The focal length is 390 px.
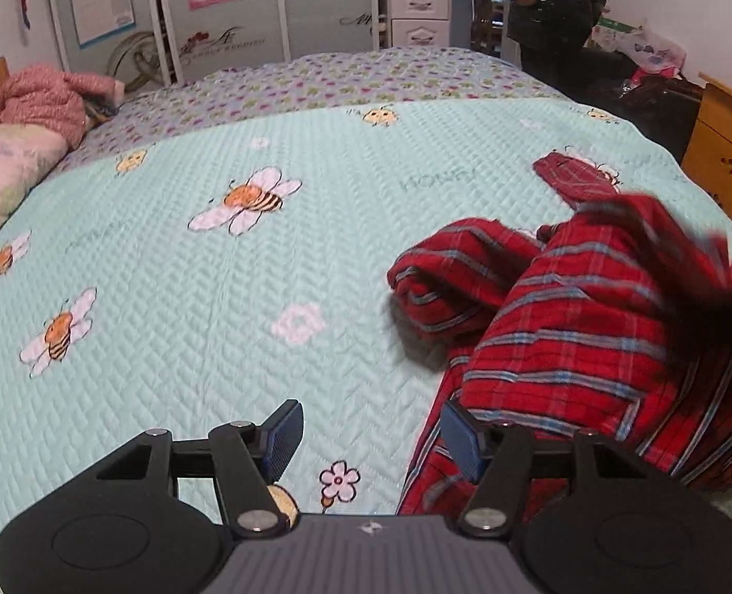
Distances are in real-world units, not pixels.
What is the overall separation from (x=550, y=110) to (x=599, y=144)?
0.185 meters

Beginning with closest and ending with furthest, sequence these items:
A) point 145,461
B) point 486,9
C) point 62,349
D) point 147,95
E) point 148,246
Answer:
point 145,461, point 62,349, point 148,246, point 147,95, point 486,9

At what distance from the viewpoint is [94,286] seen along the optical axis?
0.434m

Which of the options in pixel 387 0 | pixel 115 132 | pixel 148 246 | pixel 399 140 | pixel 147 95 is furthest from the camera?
pixel 387 0

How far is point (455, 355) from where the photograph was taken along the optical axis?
32.1 centimetres

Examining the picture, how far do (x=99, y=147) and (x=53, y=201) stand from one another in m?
0.298

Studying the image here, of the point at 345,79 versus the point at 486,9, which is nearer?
the point at 345,79

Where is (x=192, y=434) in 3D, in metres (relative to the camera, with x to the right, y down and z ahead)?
(-0.146, 0.114, 0.288)

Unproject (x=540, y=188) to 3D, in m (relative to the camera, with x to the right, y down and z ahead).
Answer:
(0.264, -0.167, 0.535)

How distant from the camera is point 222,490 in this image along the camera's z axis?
0.066m

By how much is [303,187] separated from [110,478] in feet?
1.733

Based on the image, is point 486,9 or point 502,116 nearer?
point 502,116

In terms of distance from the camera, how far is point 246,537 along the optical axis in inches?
2.14

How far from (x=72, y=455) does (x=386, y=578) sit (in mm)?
374

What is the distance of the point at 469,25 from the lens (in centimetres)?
331.1

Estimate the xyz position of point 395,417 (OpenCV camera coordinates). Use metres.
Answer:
(0.023, 0.094, 0.296)

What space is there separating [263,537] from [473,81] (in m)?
1.165

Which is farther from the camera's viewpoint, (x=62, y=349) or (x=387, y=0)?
(x=387, y=0)

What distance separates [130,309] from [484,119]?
2.423ft

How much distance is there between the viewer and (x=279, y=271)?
0.422 meters

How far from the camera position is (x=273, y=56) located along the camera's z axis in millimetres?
1888

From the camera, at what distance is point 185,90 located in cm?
114.6

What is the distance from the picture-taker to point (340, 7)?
5.750ft
